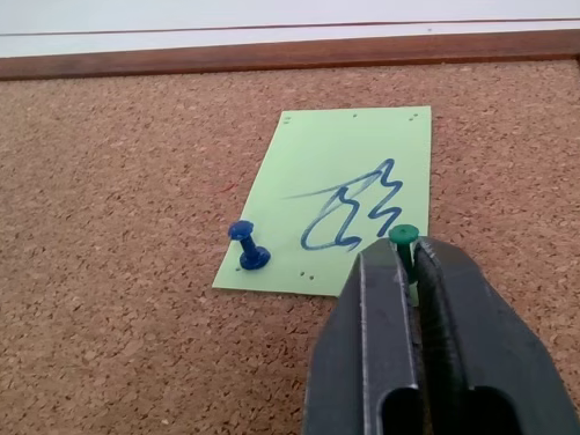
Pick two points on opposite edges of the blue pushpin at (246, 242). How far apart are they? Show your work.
Physical size ≈ 1.4 cm
Edges: (236, 221), (260, 269)
Size in pixels = √((260 − 236)² + (269 − 221)²) = 54 px
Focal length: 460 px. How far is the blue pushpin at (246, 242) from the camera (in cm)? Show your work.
Depth = focal length × physical size ÷ size in pixels = 460 × 1.4 ÷ 54 = 11.9 cm
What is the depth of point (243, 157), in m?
0.15
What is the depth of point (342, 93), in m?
0.17
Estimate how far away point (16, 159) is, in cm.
16.9
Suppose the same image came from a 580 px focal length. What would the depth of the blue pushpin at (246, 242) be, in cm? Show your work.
Depth = focal length × physical size ÷ size in pixels = 580 × 1.4 ÷ 54 = 15.0 cm
